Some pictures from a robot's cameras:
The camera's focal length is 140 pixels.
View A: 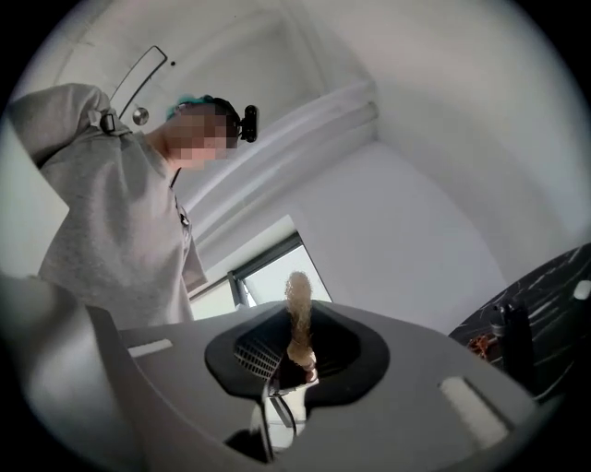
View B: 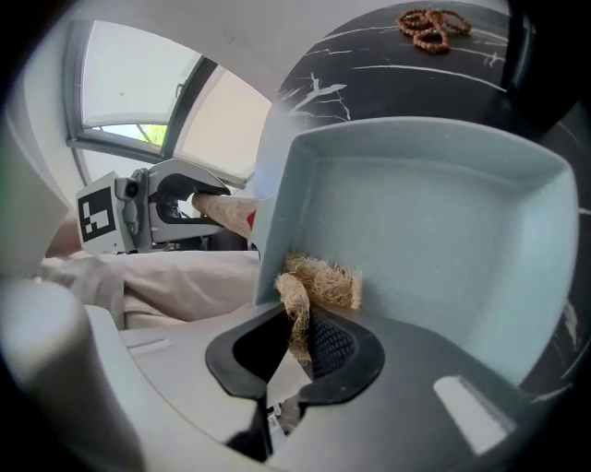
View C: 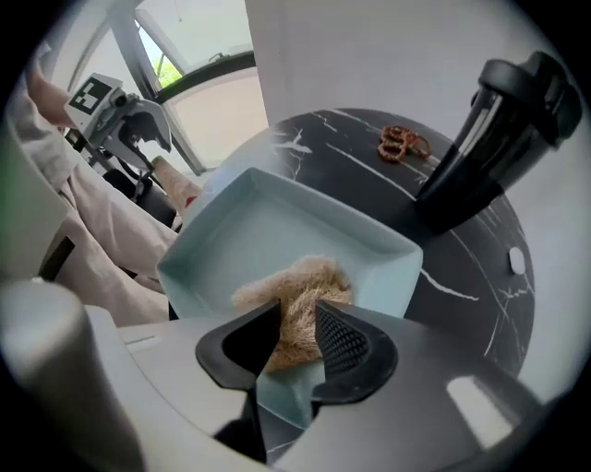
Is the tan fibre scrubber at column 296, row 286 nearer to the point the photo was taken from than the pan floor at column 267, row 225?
yes
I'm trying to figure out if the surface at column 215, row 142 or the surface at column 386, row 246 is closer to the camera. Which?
the surface at column 386, row 246
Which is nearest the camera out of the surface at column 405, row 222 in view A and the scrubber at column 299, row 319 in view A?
the scrubber at column 299, row 319 in view A
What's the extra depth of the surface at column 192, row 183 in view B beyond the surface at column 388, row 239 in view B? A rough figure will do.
0.06 m
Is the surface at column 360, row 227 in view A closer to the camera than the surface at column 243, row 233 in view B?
no
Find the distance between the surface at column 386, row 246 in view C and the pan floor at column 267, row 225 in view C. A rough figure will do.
0.12 m
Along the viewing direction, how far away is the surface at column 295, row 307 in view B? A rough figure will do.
0.09 m
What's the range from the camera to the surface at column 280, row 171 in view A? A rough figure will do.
1.03 m
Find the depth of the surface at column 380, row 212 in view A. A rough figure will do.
0.85 m
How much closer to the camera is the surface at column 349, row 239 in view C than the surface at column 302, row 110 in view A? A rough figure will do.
0.55 m
